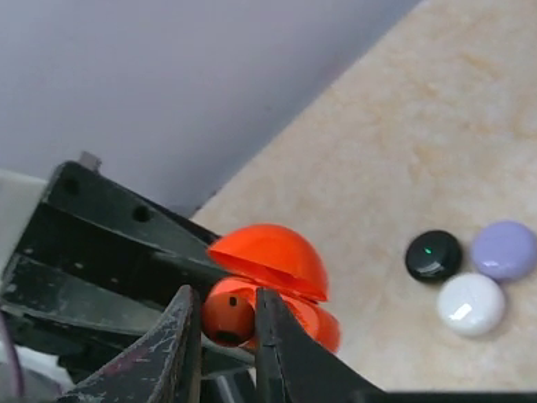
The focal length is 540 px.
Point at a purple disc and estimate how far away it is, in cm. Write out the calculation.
Position in the image: (504, 246)
Opposite edges: (483, 273), (528, 229)
Span in pixels = √((528 − 483)² + (273 − 229)²) = 63 px
True span ≈ 4.8 cm
Depth = focal length × true span / span in pixels = 540 × 4.8 / 63 = 41.1 cm
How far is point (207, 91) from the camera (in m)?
0.719
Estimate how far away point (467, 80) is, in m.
0.553
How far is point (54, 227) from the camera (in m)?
0.233
